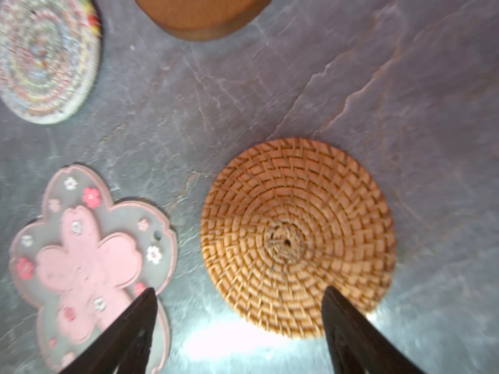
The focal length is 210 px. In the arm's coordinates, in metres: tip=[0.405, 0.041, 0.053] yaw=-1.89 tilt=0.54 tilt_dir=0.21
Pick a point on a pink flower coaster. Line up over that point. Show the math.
Pink flower coaster: at (86, 259)
Going straight down, the gripper lands at: (249, 271)
Error right in the picture ~ -0.126 m
Error up in the picture ~ -0.005 m, after correcting for the viewing angle (in raw pixels, the point is above the landing spot)
Picture right, in the arm's axes = (cos(yaw), sin(yaw)) = (cos(-1.89), sin(-1.89)) = (-0.314, -0.949)
Picture up, in the arm's axes = (-sin(yaw), cos(yaw)) = (0.949, -0.314)
Move = error right * picture right + error up * picture up = -0.126 * (-0.314, -0.949) + (-0.005) * (0.949, -0.314) = (0.035, 0.121) m
New position = tip + move = (0.405, 0.041) + (0.035, 0.121) = (0.440, 0.162) m
Distance to move = sqrt(0.035**2 + 0.121**2) = 0.126 m
Already lined up (within 0.02 m)? 0.126 >= 0.02, so no
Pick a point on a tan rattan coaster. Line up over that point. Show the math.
Tan rattan coaster: at (297, 239)
Going straight down, the gripper lands at: (249, 271)
Error right in the picture ~ 0.027 m
Error up in the picture ~ 0.020 m
Picture right, in the arm's axes = (cos(yaw), sin(yaw)) = (cos(-1.89), sin(-1.89)) = (-0.314, -0.949)
Picture up, in the arm's axes = (-sin(yaw), cos(yaw)) = (0.949, -0.314)
Move = error right * picture right + error up * picture up = 0.027 * (-0.314, -0.949) + 0.020 * (0.949, -0.314) = (0.011, -0.032) m
New position = tip + move = (0.405, 0.041) + (0.011, -0.032) = (0.416, 0.009) m
Distance to move = sqrt(0.011**2 + (-0.032)**2) = 0.034 m
Already lined up (within 0.02 m)? 0.034 >= 0.02, so no
